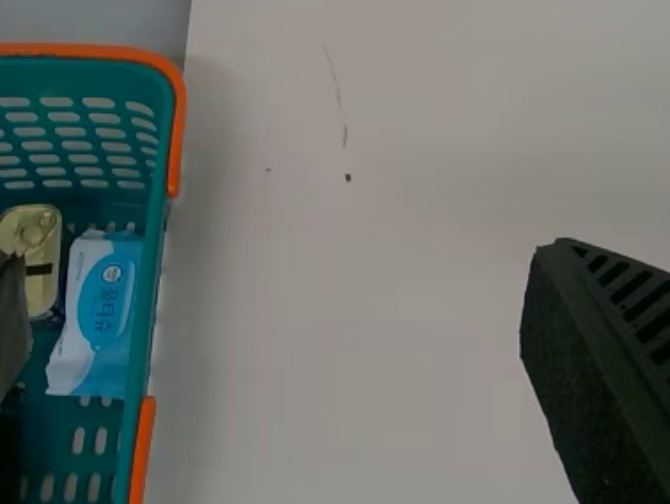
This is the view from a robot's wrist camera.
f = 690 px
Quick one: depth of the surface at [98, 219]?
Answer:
About 25.2 in
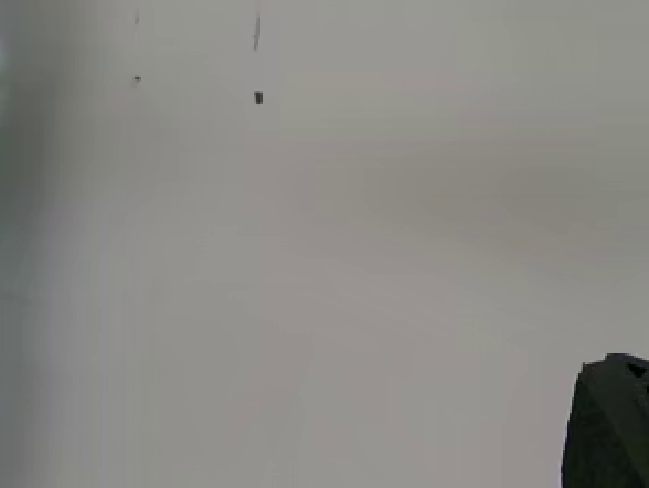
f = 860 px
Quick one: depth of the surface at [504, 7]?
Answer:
About 17.9 in
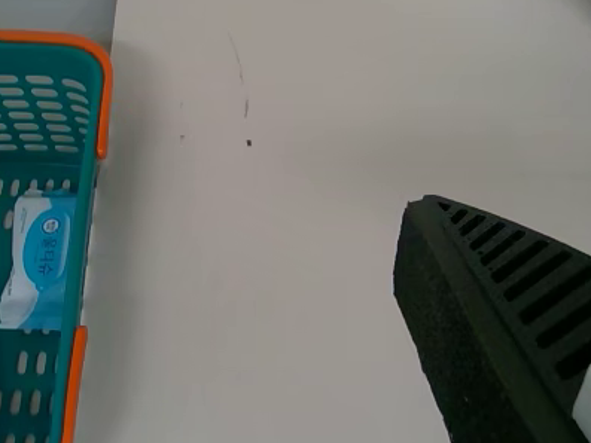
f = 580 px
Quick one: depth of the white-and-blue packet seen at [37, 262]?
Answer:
About 20.8 in
